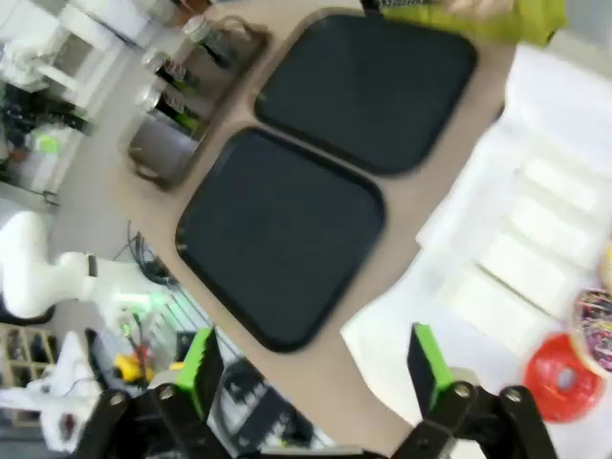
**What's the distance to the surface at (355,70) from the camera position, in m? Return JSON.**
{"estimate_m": 0.51}

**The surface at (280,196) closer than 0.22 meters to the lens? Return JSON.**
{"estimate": false}

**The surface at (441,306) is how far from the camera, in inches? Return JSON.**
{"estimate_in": 13}

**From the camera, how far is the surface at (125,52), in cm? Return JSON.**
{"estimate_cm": 272}

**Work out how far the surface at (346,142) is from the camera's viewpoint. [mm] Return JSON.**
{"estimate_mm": 481}

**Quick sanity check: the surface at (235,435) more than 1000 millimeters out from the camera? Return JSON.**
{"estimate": false}

